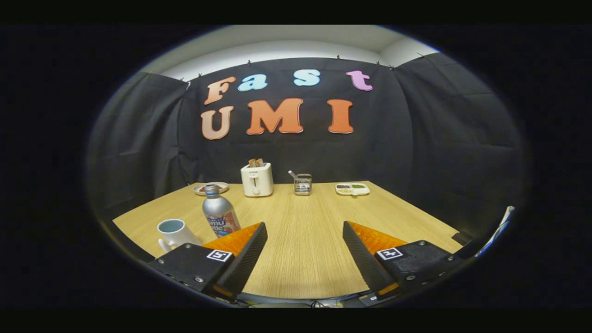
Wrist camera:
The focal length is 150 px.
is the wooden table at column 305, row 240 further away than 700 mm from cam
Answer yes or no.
No
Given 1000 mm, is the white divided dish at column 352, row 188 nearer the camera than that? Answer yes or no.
Yes
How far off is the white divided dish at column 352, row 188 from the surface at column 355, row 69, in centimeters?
~92.8 cm
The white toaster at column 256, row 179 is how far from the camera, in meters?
Looks like 0.672 m.
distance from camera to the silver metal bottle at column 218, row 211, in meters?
Depth: 0.245 m.
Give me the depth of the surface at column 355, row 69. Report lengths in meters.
That's 0.759 m.
